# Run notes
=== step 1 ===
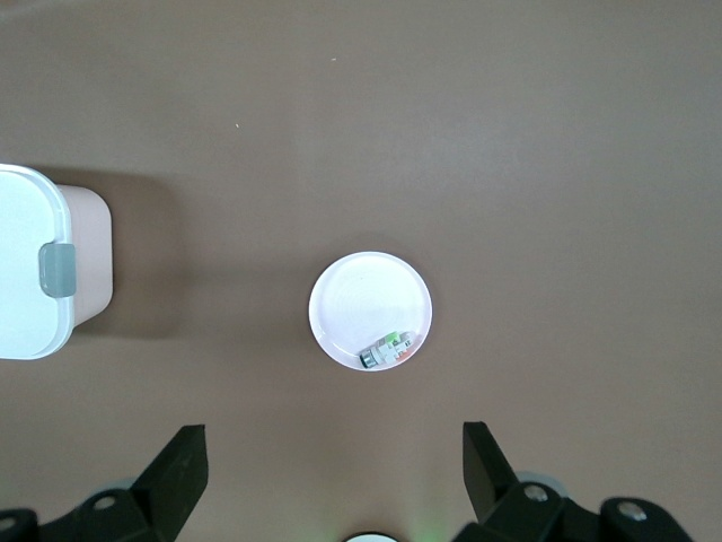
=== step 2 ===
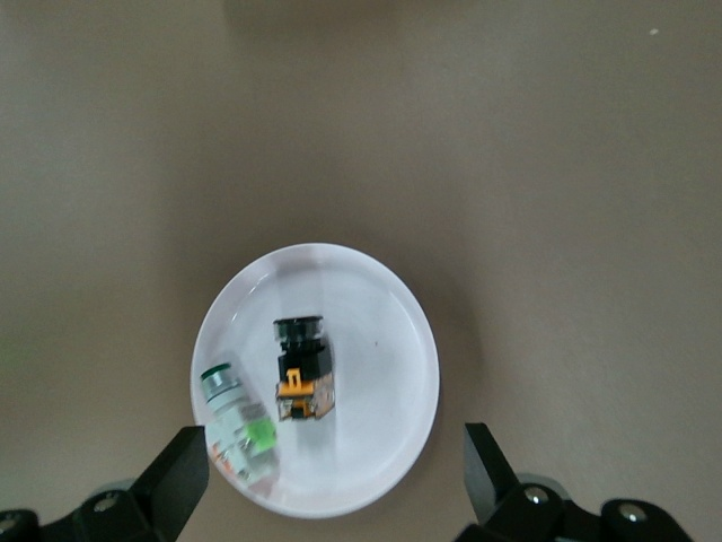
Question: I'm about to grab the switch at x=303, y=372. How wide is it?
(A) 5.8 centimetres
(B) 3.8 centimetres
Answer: (B) 3.8 centimetres

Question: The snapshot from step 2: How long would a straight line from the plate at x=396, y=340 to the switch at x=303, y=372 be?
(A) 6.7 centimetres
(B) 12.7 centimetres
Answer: (A) 6.7 centimetres

